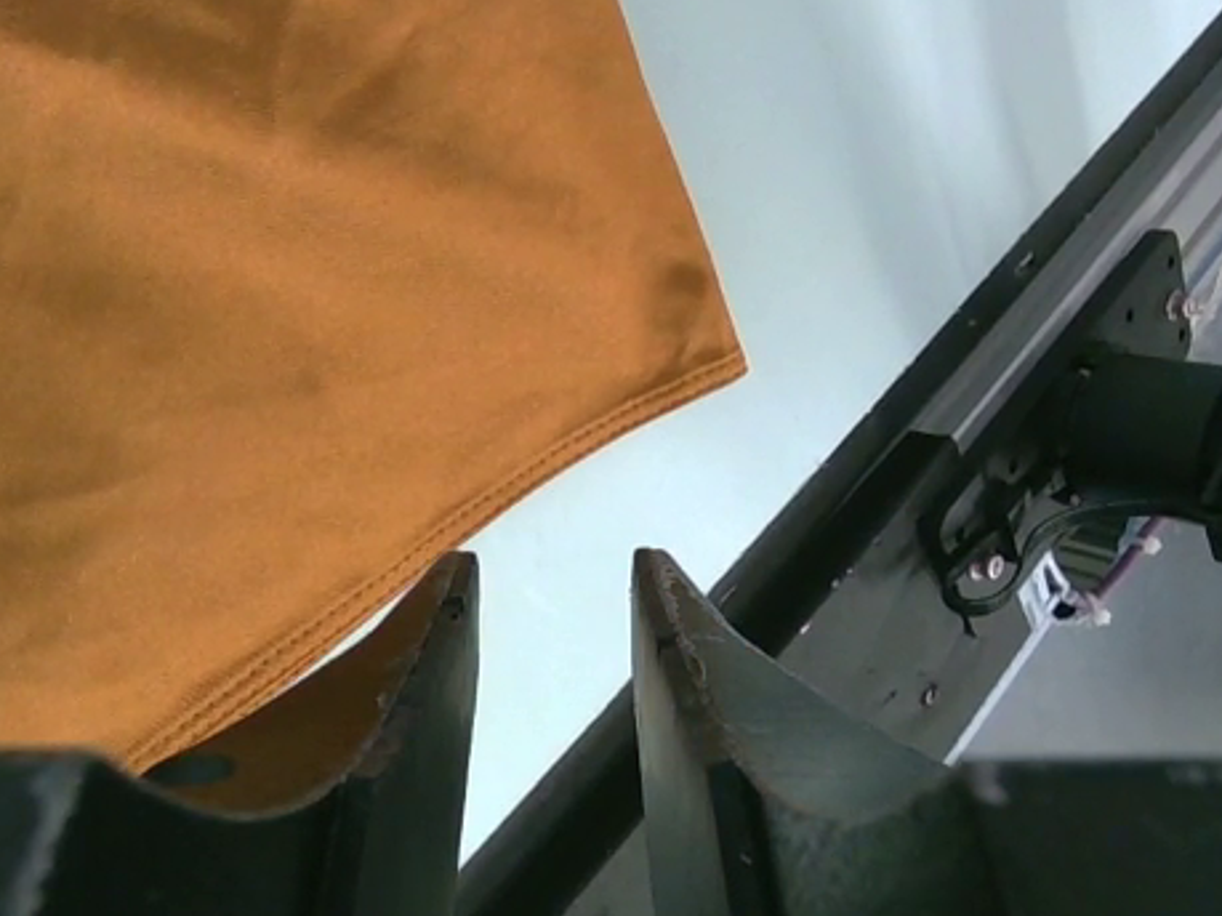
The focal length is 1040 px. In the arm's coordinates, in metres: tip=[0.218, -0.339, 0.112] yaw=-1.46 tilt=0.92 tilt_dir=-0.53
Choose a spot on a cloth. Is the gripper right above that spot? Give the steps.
Cloth: pixel (102, 203)
Spot straight below the gripper: (279, 468)
Offset right in the image ≈ -0.032 m
Offset up in the image ≈ 0.055 m
Image right, in the arm's axes = (cos(yaw), sin(yaw)) = (cos(-1.46), sin(-1.46)) = (0.111, -0.994)
Image up, in the arm's axes = (-sin(yaw), cos(yaw)) = (0.994, 0.111)
Move = offset right · image right + offset up · image up = -0.032 · (0.111, -0.994) + 0.055 · (0.994, 0.111) = (0.051, 0.038) m
Target = tip + move = (0.218, -0.339) + (0.051, 0.038) = (0.269, -0.301) m
Length of the move = √(0.051² + 0.038²) = 0.064 m
Lined up (within 0.02 m)? 0.064 ≥ 0.02, so no
